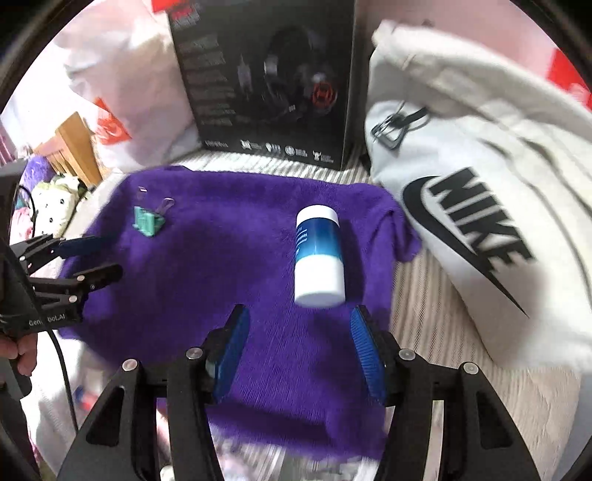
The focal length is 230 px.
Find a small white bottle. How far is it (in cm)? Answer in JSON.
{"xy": [319, 284], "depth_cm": 14.7}
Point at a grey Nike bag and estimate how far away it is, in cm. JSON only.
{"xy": [490, 176], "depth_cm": 11.0}
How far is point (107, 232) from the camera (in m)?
0.21
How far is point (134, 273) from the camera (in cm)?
19.3
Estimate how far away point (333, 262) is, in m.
0.16
